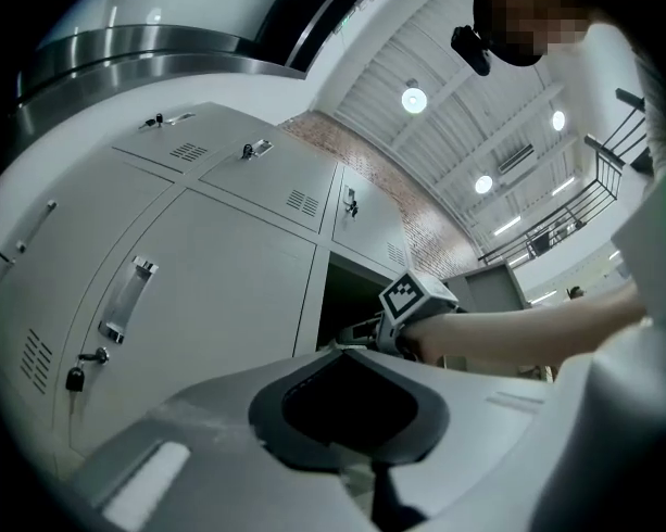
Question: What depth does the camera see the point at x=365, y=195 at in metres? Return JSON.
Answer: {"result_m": 0.533}

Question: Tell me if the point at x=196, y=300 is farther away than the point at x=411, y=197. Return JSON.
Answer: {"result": false}

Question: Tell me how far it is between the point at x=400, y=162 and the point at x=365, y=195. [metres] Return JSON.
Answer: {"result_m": 3.787}

